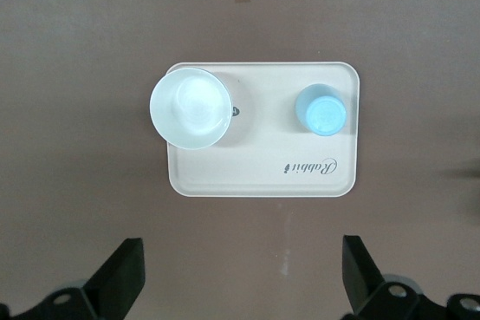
Moving straight along its axis, the tool tip reaches the level of the white bowl @ (191, 103) after thirty-seven centimetres.
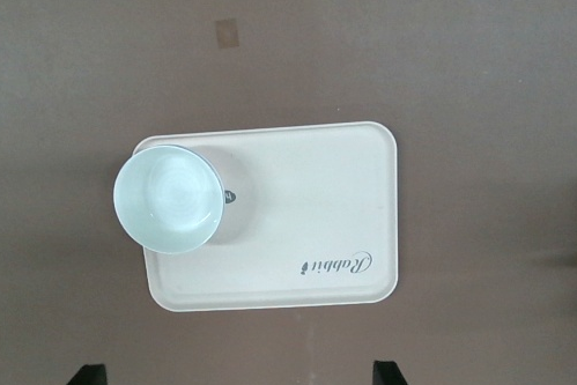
Moving straight along its axis, the tool tip reaches the level of the light blue cup after thirty-six centimetres.
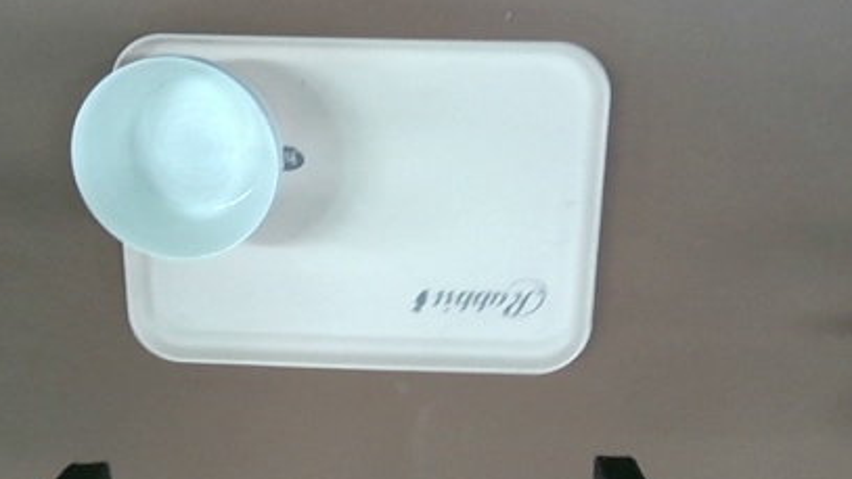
Moving straight along its axis, the tool tip reaches the level of the cup @ (181, 157) after thirty-four centimetres.
